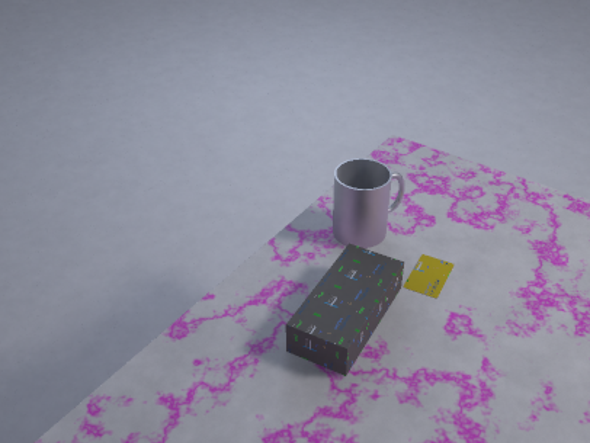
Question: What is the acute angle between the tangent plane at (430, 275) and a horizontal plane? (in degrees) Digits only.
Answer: 0

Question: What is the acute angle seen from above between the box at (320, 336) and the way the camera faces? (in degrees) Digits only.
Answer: 30

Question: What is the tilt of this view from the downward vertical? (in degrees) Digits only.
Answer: 52

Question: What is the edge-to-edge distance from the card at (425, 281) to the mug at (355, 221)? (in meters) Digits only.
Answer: 0.068

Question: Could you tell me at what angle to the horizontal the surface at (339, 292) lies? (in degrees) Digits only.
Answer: 0

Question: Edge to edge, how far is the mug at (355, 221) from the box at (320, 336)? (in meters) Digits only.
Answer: 0.054

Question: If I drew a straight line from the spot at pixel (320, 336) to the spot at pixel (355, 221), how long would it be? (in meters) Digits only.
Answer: 0.244

